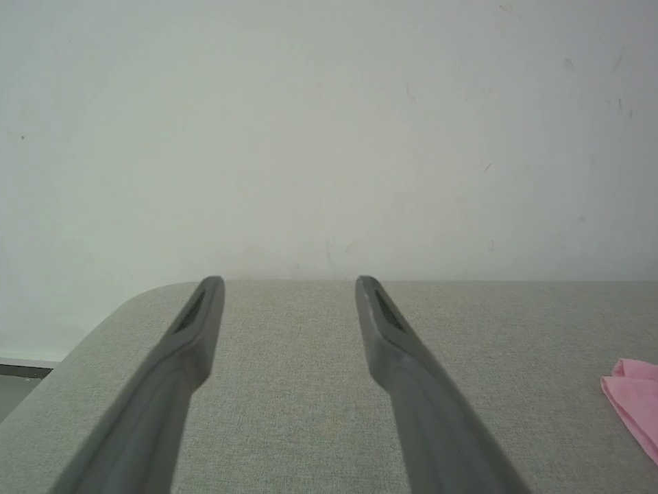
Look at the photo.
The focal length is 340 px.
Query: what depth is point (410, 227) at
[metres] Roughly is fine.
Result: around 0.57 m
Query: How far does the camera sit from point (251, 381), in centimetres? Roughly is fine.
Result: around 29 cm
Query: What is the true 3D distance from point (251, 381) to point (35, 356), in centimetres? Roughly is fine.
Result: around 85 cm
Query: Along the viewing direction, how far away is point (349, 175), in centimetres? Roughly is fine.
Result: around 53 cm
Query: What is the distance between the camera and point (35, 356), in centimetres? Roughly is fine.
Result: around 78 cm
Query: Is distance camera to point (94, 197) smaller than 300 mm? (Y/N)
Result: N
